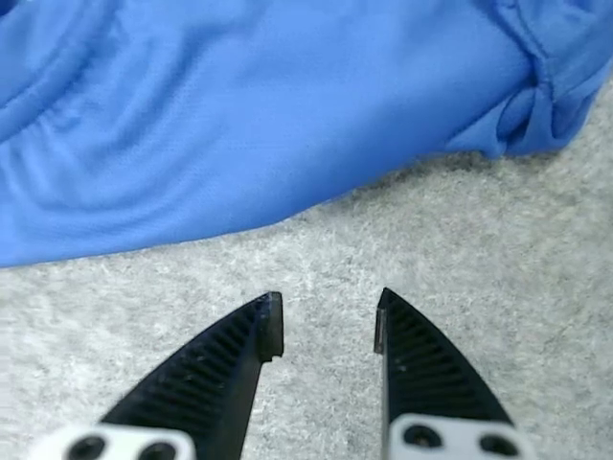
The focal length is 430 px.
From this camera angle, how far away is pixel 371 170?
0.13m

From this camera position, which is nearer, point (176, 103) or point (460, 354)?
point (460, 354)

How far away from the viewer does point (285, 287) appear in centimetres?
16.6

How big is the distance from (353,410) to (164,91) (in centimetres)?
14.3

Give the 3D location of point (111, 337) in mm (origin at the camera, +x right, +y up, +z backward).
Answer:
(-73, -44, -173)

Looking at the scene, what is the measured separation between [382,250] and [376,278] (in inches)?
0.45

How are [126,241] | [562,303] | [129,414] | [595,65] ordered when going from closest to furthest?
[129,414] < [595,65] < [126,241] < [562,303]

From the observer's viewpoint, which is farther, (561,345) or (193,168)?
(561,345)

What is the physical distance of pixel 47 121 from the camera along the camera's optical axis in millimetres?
131

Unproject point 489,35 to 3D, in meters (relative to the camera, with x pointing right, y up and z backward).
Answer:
(0.051, 0.050, -0.115)

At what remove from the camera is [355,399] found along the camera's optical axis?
0.594ft

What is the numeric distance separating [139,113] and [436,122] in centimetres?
8.5

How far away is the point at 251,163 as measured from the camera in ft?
0.42

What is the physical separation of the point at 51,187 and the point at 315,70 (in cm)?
9.0

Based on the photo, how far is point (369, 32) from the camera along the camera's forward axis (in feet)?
0.38

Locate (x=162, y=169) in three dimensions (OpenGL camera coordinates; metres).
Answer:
(-0.041, 0.017, -0.133)

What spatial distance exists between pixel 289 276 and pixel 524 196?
0.289ft

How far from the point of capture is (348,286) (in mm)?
165

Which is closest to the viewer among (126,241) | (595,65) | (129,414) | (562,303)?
(129,414)

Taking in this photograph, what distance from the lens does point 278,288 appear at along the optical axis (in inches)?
6.52

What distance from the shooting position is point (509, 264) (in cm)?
16.1

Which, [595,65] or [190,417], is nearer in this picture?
[190,417]

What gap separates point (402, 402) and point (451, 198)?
0.294ft
